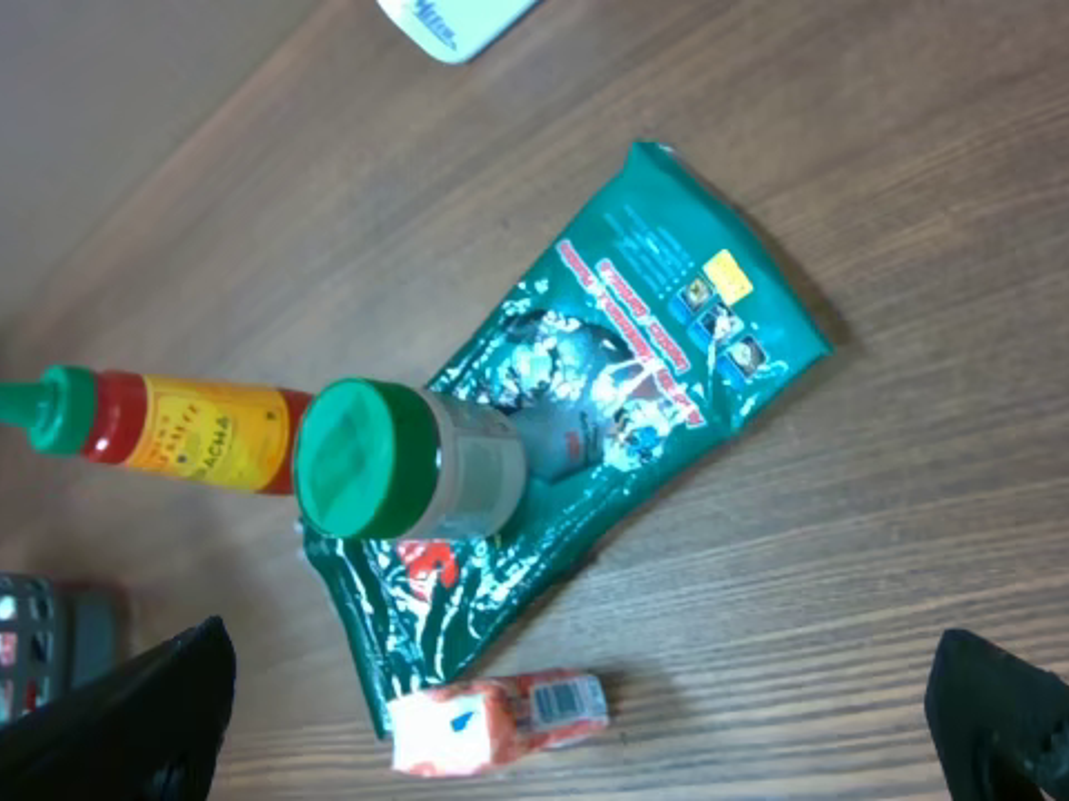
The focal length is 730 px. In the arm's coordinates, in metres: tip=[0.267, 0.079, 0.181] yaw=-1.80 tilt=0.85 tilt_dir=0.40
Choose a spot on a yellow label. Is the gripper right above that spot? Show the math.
Yellow label: pixel (214, 441)
Where the gripper would land: (887, 604)
Error right in the picture ≈ -0.292 m
Error up in the picture ≈ 0.072 m
Picture right, in the arm's axes = (cos(yaw), sin(yaw)) = (cos(-1.80), sin(-1.80)) = (-0.227, -0.974)
Picture up, in the arm's axes = (-sin(yaw), cos(yaw)) = (0.974, -0.227)
Move = error right × picture right + error up × picture up = -0.292 × (-0.227, -0.974) + 0.072 × (0.974, -0.227) = (0.136, 0.268) m
Goal = tip + move = (0.267, 0.079) + (0.136, 0.268) = (0.403, 0.347) m
Length of the move = √(0.136² + 0.268²) = 0.301 m
Lined up (within 0.02 m)? 0.301 ≥ 0.02, so no
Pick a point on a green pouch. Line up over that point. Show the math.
Green pouch: pixel (649, 334)
Where the gripper would land: (887, 604)
Error right in the picture ≈ -0.082 m
Error up in the picture ≈ 0.107 m
Picture right, in the arm's axes = (cos(yaw), sin(yaw)) = (cos(-1.80), sin(-1.80)) = (-0.227, -0.974)
Picture up, in the arm's axes = (-sin(yaw), cos(yaw)) = (0.974, -0.227)
Move = error right × picture right + error up × picture up = -0.082 × (-0.227, -0.974) + 0.107 × (0.974, -0.227) = (0.123, 0.056) m
Goal = tip + move = (0.267, 0.079) + (0.123, 0.056) = (0.390, 0.135) m
Length of the move = √(0.123² + 0.056²) = 0.135 m
Already lined up (within 0.02 m)? 0.135 ≥ 0.02, so no
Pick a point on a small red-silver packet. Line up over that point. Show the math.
Small red-silver packet: pixel (471, 724)
Where the gripper would land: (887, 604)
Error right in the picture ≈ -0.129 m
Error up in the picture ≈ -0.042 m
Picture right, in the arm's axes = (cos(yaw), sin(yaw)) = (cos(-1.80), sin(-1.80)) = (-0.227, -0.974)
Picture up, in the arm's axes = (-sin(yaw), cos(yaw)) = (0.974, -0.227)
Move = error right × picture right + error up × picture up = -0.129 × (-0.227, -0.974) + (-0.042) × (0.974, -0.227) = (-0.012, 0.135) m
Goal = tip + move = (0.267, 0.079) + (-0.012, 0.135) = (0.255, 0.214) m
Length of the move = √((-0.012)² + 0.135²) = 0.136 m
Already lined up (within 0.02 m)? 0.136 ≥ 0.02, so no
